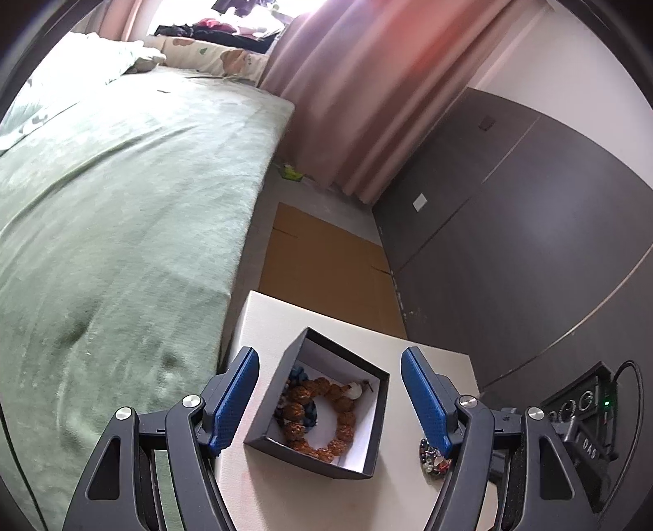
How far is the dark grey wardrobe at (533, 228) from me, looking through this camera, in cm?
65.7 cm
Which of the surface at (345, 223) or the white table at (277, 327) is the shorter distance from the camera?
the white table at (277, 327)
Distance from camera: which is greater, the green cover at (121, 212) or the small black box at (370, 430)?
the green cover
